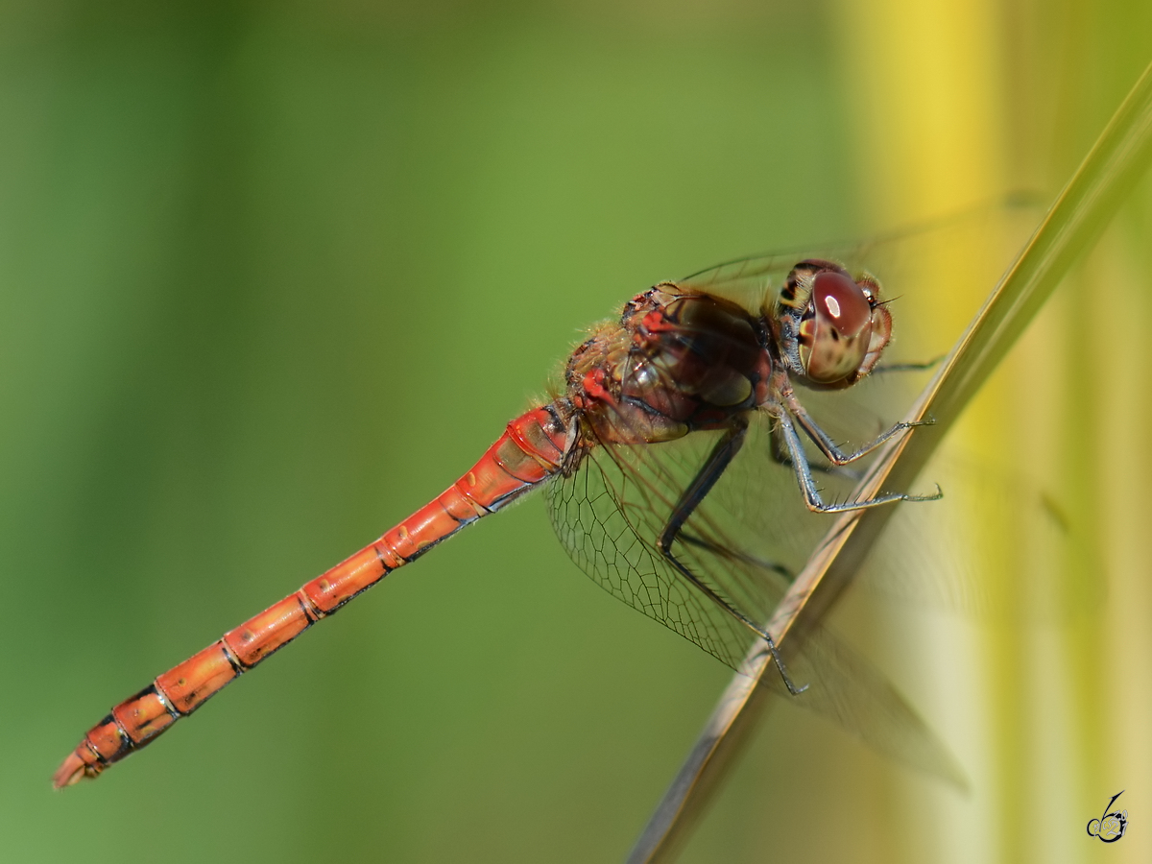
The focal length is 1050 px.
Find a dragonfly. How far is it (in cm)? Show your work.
Position in the image: (640, 477)
Endpoints: (53, 781), (889, 339)
Apparent size = √((889 − 53)² + (781 − 339)²) = 946 px
True size ≈ 3.8 cm
Distance from the camera = focal length × true size ÷ apparent size = 1050 × 3.8 ÷ 946 = 4.2 cm
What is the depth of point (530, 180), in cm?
4.9
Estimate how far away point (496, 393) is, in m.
0.048
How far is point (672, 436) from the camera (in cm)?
4.3
